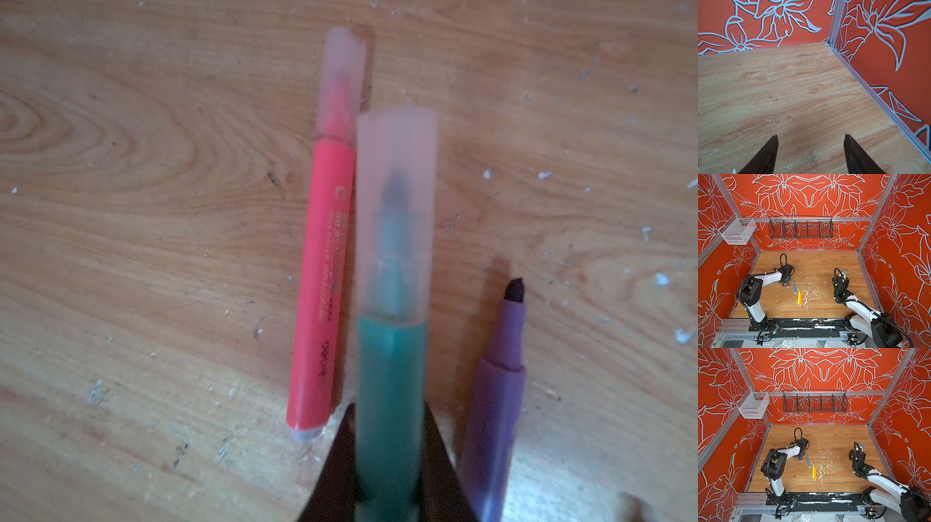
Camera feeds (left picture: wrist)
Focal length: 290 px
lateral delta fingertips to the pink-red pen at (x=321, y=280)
left 1.9 centimeters
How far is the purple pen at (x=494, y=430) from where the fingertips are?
~3.7 centimeters
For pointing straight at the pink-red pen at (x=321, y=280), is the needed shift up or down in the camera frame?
up
